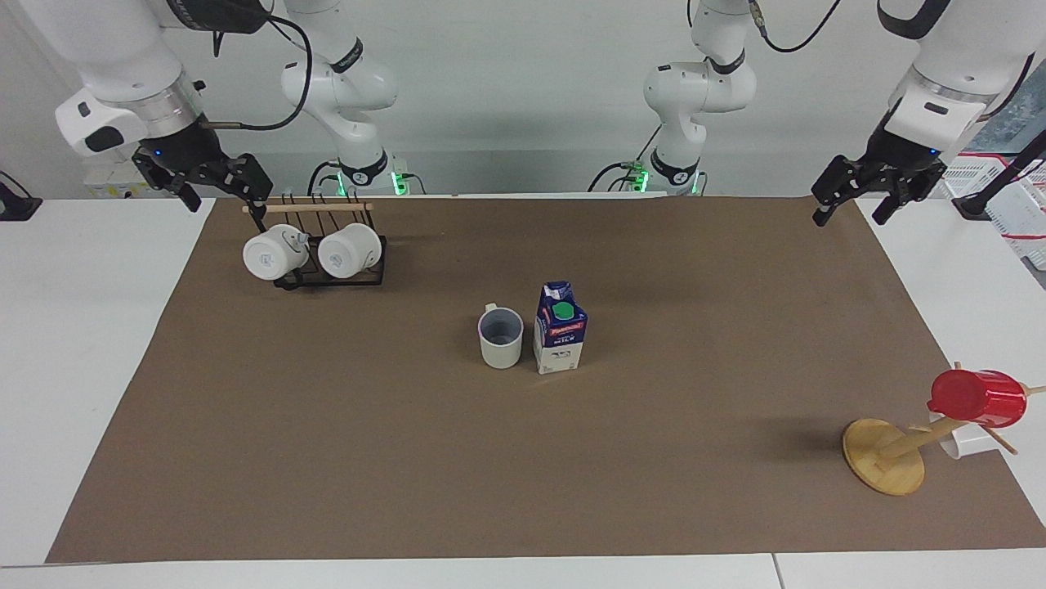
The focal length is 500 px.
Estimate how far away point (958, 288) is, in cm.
111.9
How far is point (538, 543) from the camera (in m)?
0.791
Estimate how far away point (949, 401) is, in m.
0.663
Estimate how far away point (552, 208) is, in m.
1.234
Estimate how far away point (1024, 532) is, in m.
0.823
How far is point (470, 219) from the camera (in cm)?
120.5
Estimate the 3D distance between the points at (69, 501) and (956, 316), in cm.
170.8
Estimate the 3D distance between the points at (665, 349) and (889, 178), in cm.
48.6
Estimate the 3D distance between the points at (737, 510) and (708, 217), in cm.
67.3
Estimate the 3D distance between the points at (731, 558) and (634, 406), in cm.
27.8
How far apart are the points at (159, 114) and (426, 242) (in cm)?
67.4
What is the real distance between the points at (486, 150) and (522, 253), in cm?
87.8
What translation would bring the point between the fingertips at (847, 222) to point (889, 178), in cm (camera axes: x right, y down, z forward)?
0.5, -4.4, -7.5
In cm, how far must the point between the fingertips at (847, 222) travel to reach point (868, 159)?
11.5
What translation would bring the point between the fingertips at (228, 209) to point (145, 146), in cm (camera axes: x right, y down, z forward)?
-0.2, -4.4, -14.9
